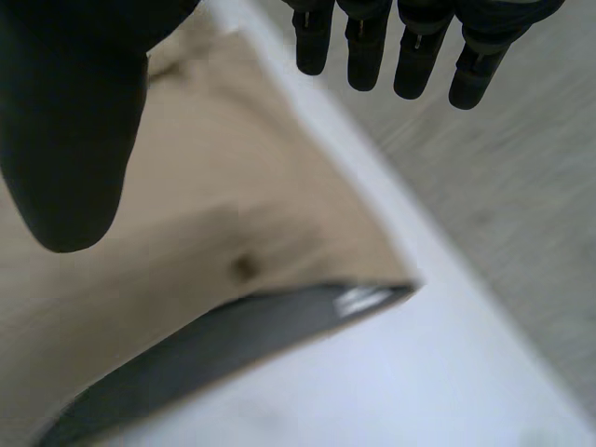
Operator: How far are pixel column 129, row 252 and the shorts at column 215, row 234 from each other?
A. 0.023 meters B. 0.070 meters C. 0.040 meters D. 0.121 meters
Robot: B.
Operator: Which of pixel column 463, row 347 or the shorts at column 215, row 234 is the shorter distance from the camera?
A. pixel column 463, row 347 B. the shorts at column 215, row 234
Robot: B.
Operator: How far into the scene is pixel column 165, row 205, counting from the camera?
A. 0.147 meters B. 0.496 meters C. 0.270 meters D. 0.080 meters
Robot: C.
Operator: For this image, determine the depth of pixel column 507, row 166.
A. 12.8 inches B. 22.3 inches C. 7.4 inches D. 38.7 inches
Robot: B.
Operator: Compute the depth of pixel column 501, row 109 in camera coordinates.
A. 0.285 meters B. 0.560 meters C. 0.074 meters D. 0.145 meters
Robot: B.
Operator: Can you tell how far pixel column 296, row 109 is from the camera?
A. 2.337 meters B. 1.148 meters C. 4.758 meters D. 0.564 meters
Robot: D.
